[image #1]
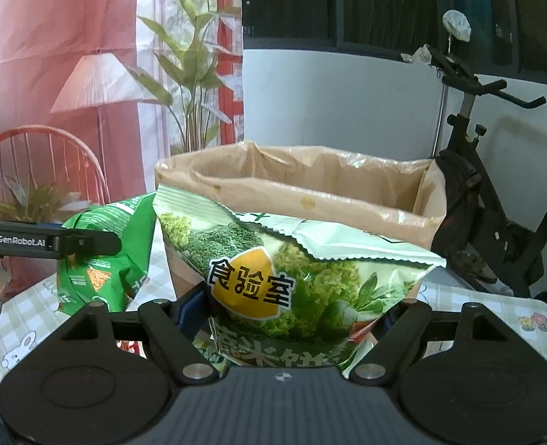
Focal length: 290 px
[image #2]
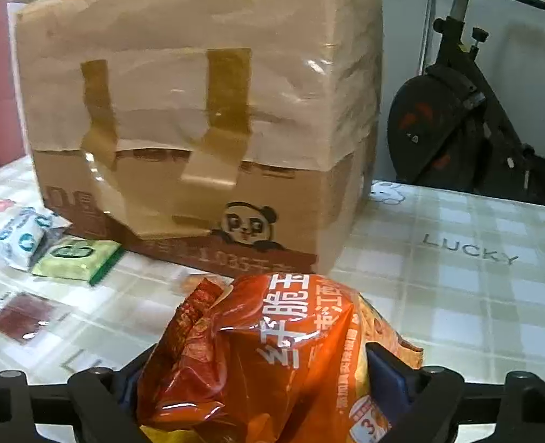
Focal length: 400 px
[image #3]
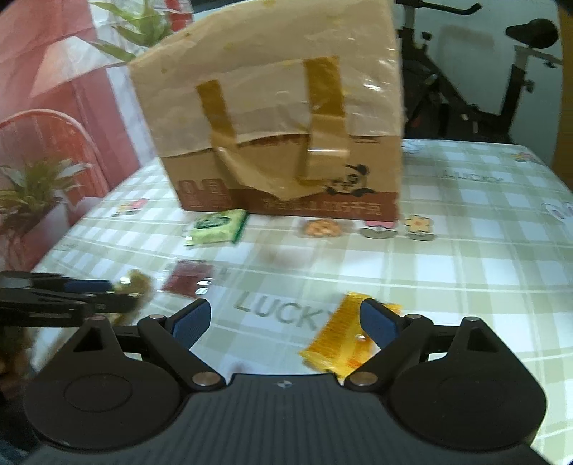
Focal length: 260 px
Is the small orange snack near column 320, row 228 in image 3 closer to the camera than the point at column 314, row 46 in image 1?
yes
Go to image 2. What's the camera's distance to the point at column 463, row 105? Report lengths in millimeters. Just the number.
1106
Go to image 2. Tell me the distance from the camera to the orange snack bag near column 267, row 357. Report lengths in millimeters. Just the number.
109
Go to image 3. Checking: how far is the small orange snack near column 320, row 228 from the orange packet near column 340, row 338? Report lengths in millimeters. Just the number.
127
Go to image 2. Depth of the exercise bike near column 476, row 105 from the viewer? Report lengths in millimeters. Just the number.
1068
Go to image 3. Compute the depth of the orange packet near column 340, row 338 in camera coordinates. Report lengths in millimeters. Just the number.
165
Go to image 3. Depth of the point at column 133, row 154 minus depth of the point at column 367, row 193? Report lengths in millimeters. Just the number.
364
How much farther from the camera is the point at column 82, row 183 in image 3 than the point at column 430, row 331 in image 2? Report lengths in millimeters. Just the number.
251
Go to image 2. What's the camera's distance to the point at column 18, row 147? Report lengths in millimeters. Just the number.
641
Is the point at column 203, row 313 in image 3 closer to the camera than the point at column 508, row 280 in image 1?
yes
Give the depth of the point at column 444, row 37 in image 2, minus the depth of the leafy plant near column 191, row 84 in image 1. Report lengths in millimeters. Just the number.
414
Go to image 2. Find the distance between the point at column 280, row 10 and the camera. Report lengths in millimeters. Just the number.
193
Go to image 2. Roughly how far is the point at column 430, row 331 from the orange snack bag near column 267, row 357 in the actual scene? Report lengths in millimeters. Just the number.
166
